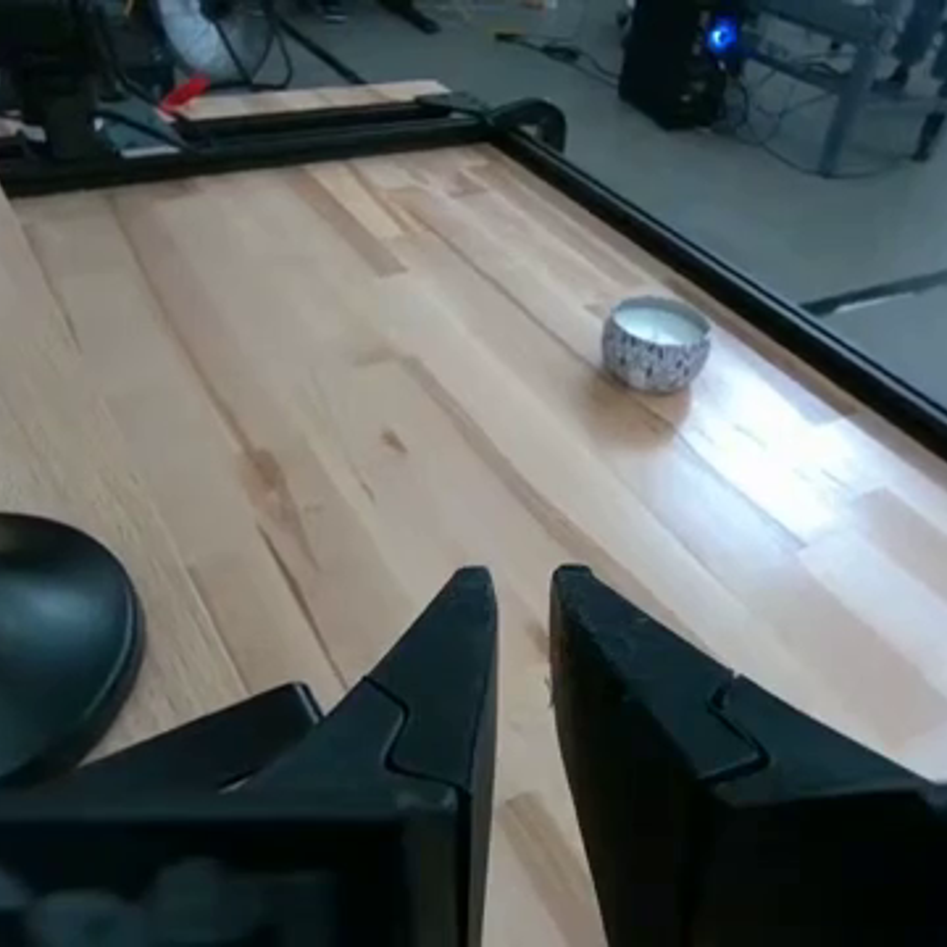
Question: In terms of width, is the blue-patterned candle cup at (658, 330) smaller than 3 centimetres?
(A) Yes
(B) No
Answer: (B) No

Question: To be horizontally centred in the wrist-camera photo, does the blue-patterned candle cup need to move right or left?
(A) left
(B) right
Answer: (A) left

